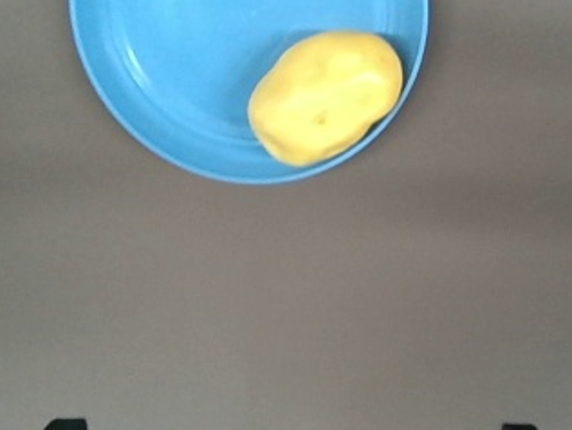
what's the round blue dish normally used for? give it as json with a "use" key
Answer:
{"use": "holding or serving food"}
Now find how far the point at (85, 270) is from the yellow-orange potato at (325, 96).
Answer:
about 0.220m
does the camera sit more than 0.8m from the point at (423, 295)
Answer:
no
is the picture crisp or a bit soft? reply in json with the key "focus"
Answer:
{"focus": "a bit soft"}
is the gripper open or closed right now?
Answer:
it's open
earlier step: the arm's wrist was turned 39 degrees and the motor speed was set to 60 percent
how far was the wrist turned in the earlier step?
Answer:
39 degrees
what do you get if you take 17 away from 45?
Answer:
taking 17 away from 45 leaves 28.
